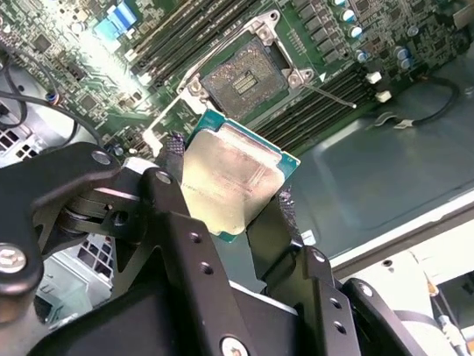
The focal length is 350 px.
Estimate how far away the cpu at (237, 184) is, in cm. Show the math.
Physical size ≈ 4.3 cm
Opposite edges: (184, 152), (267, 203)
Size in pixels = sqrt((267 - 184)^2 + (203 - 152)^2) = 97 px
Depth = focal length * physical size / size in pixels = 350 * 4.3 / 97 = 15.5 cm
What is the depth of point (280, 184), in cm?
14.6
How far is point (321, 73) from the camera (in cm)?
29.4
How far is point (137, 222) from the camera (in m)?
0.108
